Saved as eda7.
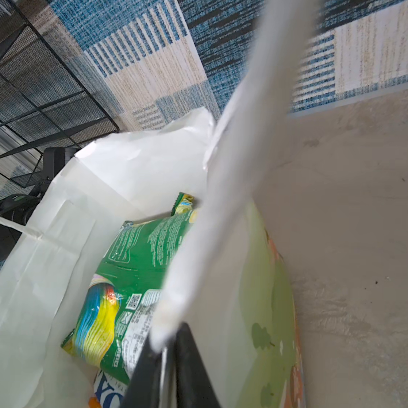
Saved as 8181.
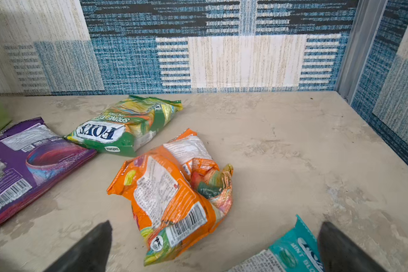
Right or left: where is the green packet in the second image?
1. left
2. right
1.
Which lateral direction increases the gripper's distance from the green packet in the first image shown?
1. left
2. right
2.
